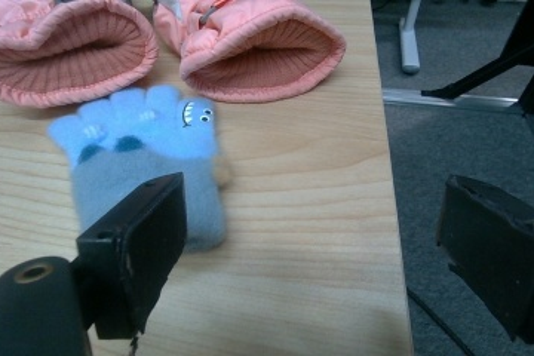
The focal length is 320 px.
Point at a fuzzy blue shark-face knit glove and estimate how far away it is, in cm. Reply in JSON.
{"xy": [137, 137], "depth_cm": 16.1}
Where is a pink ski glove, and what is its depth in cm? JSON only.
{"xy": [252, 66], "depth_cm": 19.6}
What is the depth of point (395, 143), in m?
1.080
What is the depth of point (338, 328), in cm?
11.2
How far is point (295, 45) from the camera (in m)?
0.192
